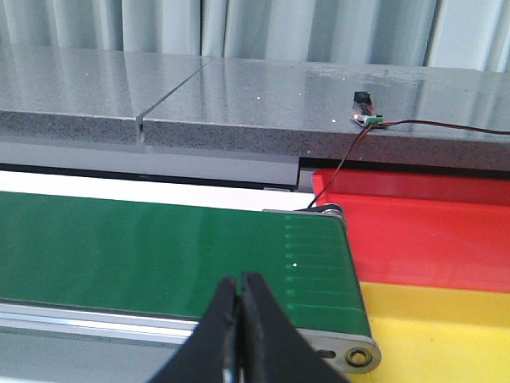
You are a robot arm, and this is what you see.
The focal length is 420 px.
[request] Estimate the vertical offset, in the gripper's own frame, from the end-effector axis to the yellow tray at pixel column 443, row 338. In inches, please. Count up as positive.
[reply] -6.5
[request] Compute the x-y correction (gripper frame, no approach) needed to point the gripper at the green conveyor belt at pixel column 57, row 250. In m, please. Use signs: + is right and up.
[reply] [-0.145, -0.086]
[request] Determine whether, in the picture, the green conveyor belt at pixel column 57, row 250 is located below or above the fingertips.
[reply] Above.
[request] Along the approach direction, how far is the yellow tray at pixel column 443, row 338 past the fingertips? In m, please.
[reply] 0.189
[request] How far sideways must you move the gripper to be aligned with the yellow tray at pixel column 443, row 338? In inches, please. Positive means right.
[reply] 6.6
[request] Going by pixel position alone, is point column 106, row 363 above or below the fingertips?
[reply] Below.
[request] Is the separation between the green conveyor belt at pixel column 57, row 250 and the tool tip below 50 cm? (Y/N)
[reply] Y.
